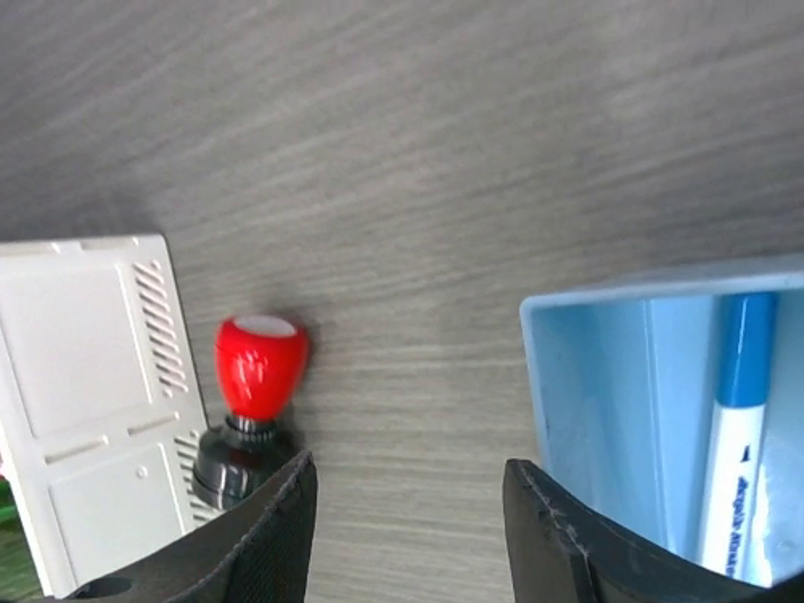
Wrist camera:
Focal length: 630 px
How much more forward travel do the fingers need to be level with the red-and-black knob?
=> ~3.1 in
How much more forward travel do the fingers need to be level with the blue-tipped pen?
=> ~0.7 in
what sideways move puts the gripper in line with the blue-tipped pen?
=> 3.4 in right
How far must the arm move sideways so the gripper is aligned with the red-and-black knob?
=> 2.4 in left
